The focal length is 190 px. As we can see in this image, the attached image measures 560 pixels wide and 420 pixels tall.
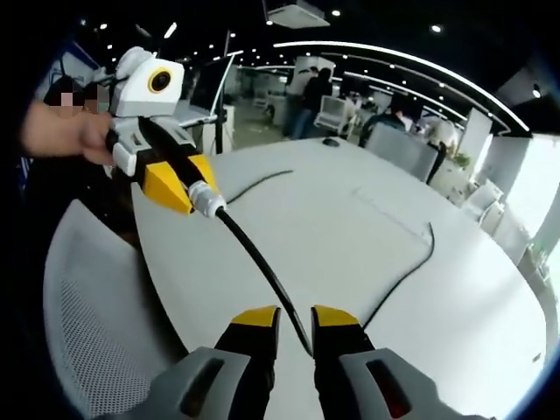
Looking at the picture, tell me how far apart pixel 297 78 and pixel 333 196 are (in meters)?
3.230

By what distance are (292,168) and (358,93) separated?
3.300m

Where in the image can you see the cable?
(255, 254)

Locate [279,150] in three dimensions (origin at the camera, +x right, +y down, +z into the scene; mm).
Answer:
(-36, -279, 749)

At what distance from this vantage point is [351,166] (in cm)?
75.7

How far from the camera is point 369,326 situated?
242 millimetres

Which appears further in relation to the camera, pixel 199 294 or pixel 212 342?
pixel 199 294

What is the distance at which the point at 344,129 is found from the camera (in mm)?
2780

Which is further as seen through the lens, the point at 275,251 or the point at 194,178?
the point at 275,251

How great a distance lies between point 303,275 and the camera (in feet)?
1.012

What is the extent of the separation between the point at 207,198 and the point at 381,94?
501.8cm

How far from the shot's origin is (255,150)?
2.331 ft

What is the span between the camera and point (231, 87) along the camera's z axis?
154.06 inches

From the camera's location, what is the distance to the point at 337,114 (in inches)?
99.90

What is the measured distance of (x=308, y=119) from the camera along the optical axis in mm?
2886

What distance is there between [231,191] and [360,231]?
0.341m

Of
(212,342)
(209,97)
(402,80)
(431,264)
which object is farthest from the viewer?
(402,80)

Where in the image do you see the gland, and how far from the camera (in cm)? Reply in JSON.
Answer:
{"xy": [207, 199], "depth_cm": 11.5}

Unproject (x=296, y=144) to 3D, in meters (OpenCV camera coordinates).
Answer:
(0.039, -0.352, 0.856)
